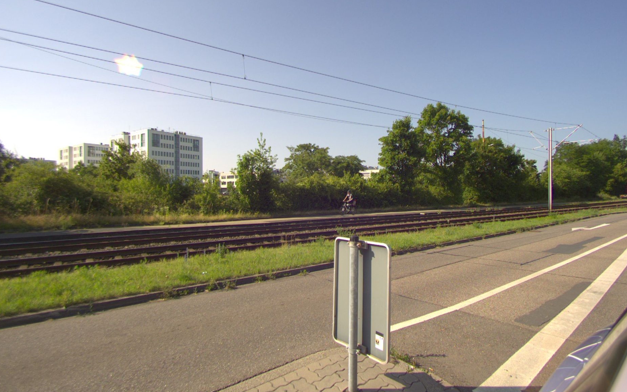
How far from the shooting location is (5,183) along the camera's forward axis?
17951 mm

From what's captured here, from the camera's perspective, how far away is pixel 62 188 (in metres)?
18.5

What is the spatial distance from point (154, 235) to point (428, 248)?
1030cm

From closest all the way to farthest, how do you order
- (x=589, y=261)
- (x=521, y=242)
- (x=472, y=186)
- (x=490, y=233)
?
(x=589, y=261) → (x=521, y=242) → (x=490, y=233) → (x=472, y=186)

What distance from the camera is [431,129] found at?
136ft

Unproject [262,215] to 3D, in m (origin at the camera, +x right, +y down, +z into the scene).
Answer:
(-3.67, 1.33, 24.26)

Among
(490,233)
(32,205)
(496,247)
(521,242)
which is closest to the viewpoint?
(496,247)

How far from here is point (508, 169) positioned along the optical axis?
159 ft

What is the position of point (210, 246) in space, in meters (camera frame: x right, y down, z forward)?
(-3.41, 1.60, 11.06)

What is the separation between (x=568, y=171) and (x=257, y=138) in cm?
6176

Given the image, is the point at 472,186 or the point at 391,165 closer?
the point at 391,165

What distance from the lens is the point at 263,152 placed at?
24636mm

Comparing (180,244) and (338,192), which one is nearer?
(180,244)

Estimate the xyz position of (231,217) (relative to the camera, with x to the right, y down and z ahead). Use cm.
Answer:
(-552, 137, 2263)

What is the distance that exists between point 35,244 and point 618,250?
17443mm

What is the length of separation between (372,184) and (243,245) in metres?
23.1

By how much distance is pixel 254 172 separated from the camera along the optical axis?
24537 millimetres

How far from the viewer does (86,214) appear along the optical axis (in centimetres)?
1869

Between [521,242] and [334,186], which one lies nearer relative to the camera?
[521,242]

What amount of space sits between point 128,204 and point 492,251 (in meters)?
19.2

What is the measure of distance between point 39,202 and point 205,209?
8.86 m

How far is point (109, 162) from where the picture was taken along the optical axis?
35137 mm

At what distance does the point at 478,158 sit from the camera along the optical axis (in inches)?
1547
